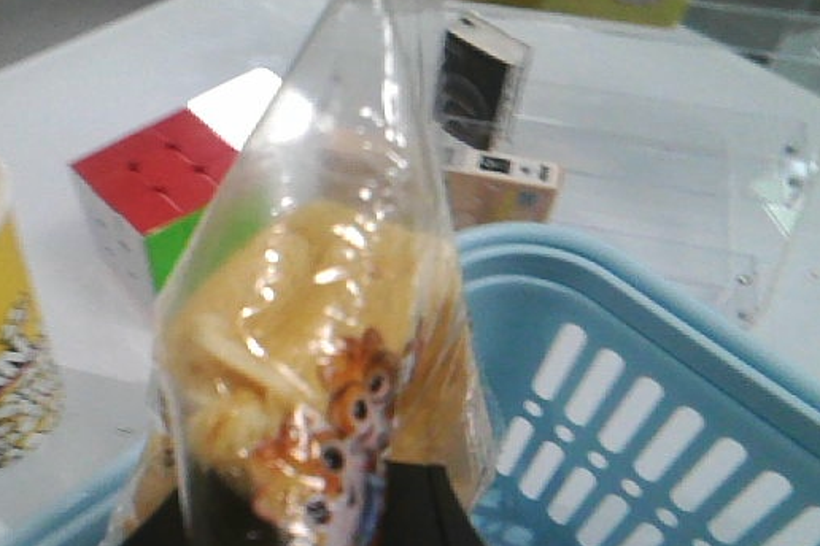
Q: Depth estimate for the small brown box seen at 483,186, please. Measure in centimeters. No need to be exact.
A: 49 cm
